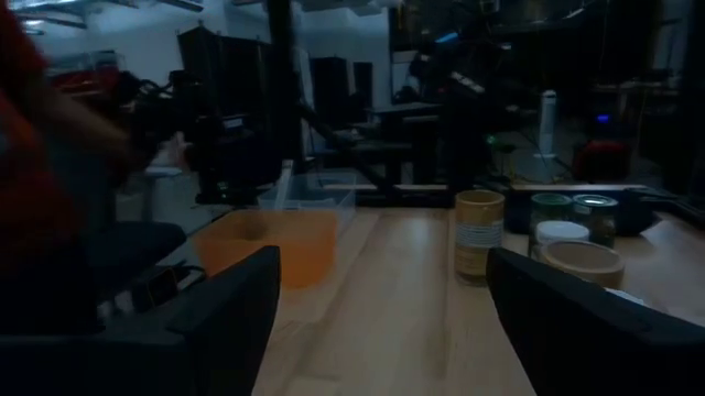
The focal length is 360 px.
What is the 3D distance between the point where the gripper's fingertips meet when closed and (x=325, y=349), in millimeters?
287

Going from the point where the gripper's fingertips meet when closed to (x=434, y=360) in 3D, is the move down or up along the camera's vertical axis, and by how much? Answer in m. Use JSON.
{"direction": "down", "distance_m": 0.133}

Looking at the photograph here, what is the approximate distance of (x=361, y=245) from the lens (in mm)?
592

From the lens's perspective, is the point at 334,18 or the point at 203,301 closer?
the point at 203,301

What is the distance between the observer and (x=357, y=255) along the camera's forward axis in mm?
557

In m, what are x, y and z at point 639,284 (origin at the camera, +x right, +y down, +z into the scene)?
(0.346, 0.103, 0.431)

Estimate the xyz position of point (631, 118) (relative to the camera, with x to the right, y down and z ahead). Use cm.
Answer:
(293.4, -86.1, 375.8)

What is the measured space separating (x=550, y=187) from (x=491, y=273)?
0.838 m

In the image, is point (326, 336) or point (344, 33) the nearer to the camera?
point (326, 336)

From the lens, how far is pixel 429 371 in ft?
1.059

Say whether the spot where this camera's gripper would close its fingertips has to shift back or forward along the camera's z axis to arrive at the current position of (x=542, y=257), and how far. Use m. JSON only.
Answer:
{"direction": "forward", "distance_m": 0.180}

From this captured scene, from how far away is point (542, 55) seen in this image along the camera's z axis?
4208 mm

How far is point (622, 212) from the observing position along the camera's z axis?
57.9 centimetres

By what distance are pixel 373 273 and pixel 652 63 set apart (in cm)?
449.9

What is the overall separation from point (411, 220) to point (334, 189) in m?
0.207

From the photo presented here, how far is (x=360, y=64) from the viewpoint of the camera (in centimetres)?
440.6

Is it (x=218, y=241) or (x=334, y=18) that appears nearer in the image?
(x=218, y=241)

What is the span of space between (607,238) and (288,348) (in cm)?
37.7

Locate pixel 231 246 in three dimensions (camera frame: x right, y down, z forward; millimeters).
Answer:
(-177, 69, 517)

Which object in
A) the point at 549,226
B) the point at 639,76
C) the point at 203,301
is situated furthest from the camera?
the point at 639,76

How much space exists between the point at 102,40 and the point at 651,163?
6.012 m

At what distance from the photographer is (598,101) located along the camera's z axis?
3929 millimetres

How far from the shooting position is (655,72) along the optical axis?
3.547 metres

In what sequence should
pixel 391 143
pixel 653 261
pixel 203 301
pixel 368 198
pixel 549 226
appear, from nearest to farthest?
pixel 203 301 < pixel 549 226 < pixel 653 261 < pixel 368 198 < pixel 391 143

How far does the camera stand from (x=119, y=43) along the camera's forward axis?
12.856 ft

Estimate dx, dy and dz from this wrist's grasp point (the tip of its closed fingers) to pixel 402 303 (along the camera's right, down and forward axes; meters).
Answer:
(0.047, 0.105, 0.319)

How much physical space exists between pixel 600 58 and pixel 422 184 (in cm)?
413.1
